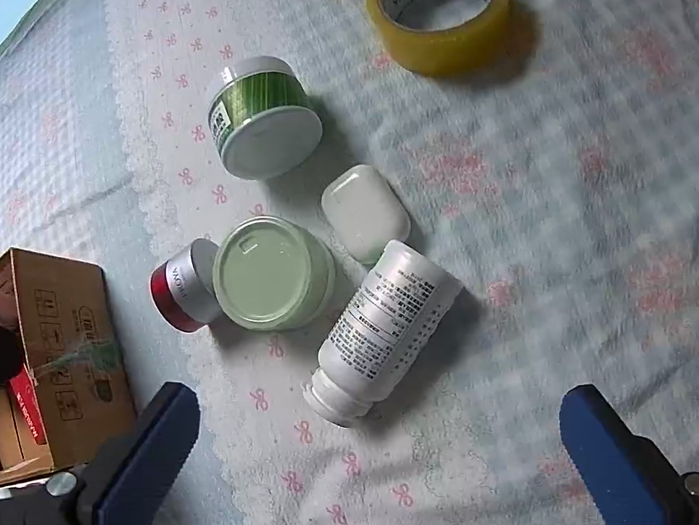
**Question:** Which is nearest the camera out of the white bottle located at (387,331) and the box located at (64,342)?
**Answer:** The white bottle is closer.

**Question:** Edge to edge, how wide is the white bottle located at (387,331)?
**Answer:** Around 4.7 centimetres, I'd say.

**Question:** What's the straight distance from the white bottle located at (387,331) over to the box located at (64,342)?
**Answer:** About 24.2 centimetres.

